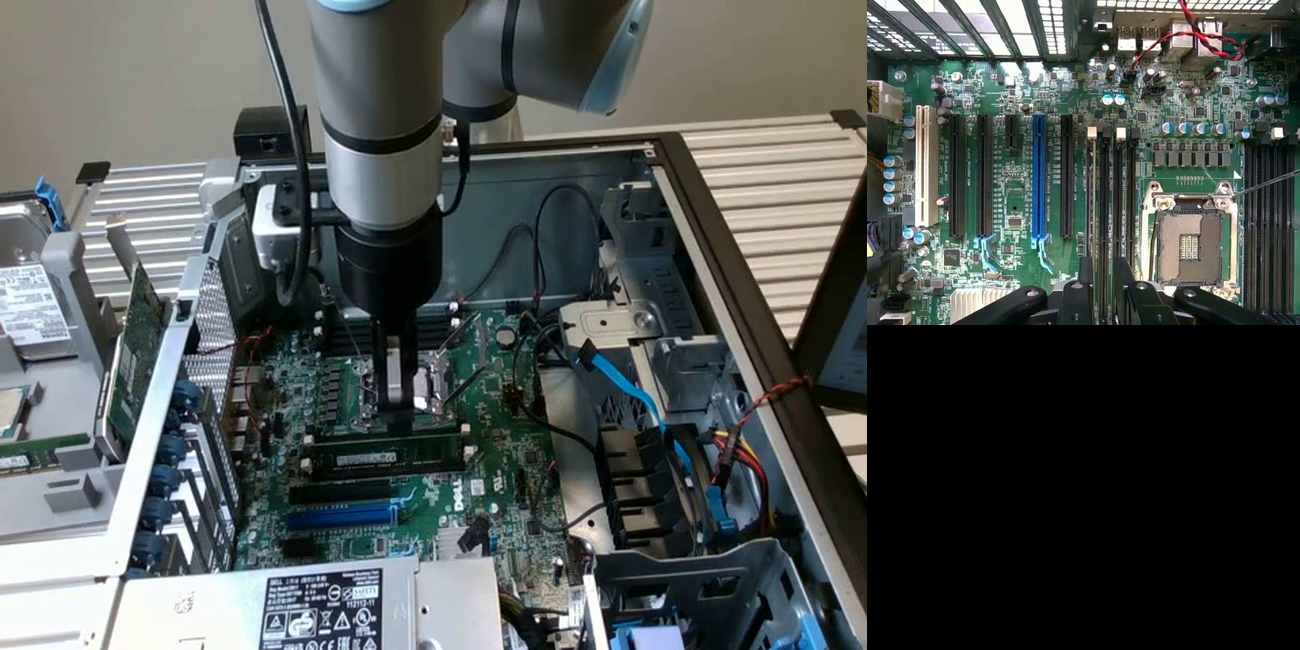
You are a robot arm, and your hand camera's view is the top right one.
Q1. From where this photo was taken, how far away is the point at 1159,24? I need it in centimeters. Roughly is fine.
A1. 18 centimeters

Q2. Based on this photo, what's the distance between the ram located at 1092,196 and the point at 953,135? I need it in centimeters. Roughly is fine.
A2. 11 centimeters

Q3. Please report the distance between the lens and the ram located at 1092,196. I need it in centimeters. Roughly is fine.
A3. 20 centimeters

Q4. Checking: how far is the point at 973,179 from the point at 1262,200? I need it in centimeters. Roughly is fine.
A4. 22 centimeters

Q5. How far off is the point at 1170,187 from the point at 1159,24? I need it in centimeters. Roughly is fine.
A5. 12 centimeters

